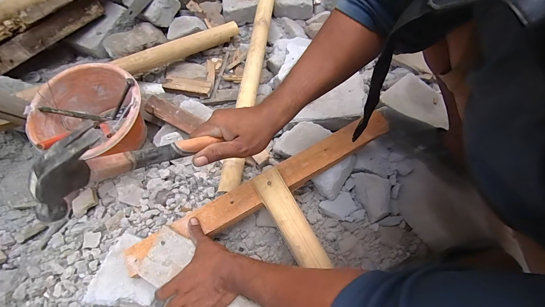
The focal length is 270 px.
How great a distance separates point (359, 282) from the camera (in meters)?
0.282

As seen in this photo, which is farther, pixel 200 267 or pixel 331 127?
pixel 331 127

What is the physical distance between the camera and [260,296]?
0.363 metres

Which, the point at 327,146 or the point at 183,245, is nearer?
the point at 183,245

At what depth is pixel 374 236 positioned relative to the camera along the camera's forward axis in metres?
0.616

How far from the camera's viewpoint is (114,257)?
56.5cm

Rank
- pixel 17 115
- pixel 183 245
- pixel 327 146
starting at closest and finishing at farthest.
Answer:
1. pixel 183 245
2. pixel 327 146
3. pixel 17 115

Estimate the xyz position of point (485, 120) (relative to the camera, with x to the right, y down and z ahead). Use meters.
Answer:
(0.228, -0.035, 0.284)

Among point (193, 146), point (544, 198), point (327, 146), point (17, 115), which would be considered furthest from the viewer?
point (17, 115)

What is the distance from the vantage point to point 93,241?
2.148ft

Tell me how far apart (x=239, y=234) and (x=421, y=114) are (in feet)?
1.957

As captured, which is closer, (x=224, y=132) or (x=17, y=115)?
(x=224, y=132)

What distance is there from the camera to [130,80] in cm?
63.7

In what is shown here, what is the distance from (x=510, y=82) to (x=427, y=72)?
676 millimetres

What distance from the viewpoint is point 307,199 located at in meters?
0.650

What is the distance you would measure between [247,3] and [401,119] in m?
0.644

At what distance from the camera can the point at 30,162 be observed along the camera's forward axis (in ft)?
2.416

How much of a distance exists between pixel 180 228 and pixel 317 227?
30.2 cm

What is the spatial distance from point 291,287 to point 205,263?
0.606 feet

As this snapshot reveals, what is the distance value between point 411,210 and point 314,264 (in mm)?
312

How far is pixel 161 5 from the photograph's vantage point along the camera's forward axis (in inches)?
34.87

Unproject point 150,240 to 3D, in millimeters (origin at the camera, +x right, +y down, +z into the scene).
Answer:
(-246, 174, 534)

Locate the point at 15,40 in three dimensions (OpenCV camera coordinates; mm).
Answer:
(-745, -327, 770)
